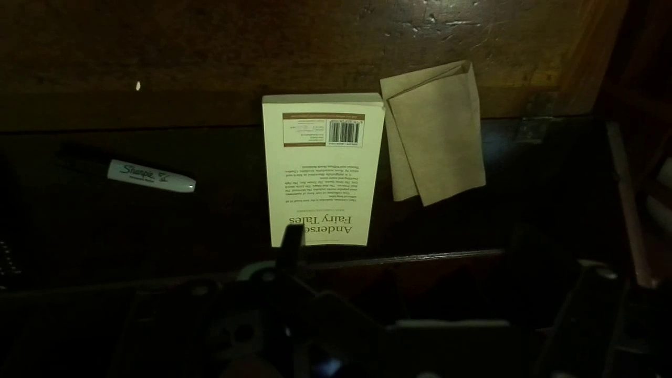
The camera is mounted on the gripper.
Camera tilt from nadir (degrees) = 33
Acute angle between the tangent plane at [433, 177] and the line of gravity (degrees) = 86
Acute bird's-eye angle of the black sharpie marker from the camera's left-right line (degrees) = 17
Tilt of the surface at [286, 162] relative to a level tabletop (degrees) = 4
